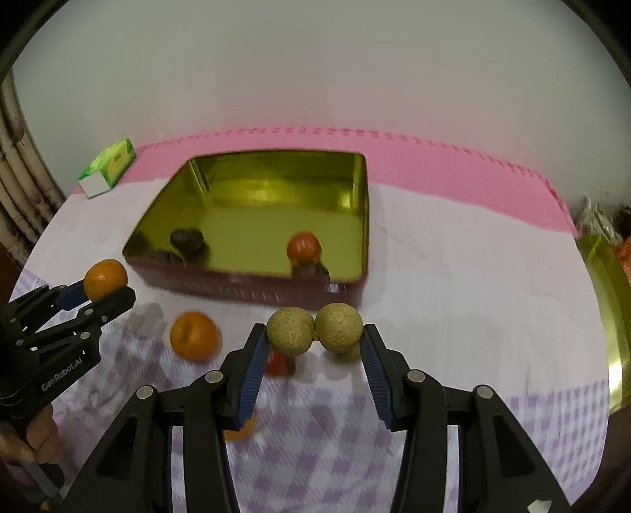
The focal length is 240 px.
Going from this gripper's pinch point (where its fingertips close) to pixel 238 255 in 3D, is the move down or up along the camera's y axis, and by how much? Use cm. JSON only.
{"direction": "up", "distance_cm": 4.9}

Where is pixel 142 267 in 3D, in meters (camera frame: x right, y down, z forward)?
(-0.159, 0.000, 0.186)

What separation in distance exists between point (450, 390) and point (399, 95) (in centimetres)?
41.7

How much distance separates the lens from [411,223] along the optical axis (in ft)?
0.832

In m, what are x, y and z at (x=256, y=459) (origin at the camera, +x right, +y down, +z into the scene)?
(-0.042, 0.141, 0.134)

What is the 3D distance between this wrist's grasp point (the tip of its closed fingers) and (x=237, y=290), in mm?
87

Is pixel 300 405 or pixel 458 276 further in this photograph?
pixel 458 276

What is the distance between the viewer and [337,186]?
0.955ft

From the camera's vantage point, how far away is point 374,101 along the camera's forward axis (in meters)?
0.329

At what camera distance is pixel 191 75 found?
31.6cm

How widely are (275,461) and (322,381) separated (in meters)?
0.074

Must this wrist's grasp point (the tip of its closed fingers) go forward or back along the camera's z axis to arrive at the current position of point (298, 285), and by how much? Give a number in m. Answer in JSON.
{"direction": "forward", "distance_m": 0.039}

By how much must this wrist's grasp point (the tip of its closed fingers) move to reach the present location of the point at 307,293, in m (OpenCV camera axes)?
(-0.005, -0.017, 0.047)

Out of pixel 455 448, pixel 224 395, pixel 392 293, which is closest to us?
pixel 224 395

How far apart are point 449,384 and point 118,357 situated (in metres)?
0.310

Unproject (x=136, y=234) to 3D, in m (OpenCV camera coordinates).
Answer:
(-0.188, -0.034, 0.207)

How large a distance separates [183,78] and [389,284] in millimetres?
519

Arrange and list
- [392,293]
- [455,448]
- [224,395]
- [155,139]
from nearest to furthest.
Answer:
[224,395]
[455,448]
[392,293]
[155,139]

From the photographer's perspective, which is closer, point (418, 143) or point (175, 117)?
point (418, 143)

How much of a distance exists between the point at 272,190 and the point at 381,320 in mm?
204

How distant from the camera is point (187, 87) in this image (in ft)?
1.107

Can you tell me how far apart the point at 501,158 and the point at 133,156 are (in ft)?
2.605

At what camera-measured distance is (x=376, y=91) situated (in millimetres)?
314

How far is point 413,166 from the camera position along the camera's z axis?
12.45 inches

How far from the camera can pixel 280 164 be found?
28.2 cm

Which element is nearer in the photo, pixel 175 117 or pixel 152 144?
pixel 175 117

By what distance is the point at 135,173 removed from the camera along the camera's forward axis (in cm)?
37.8
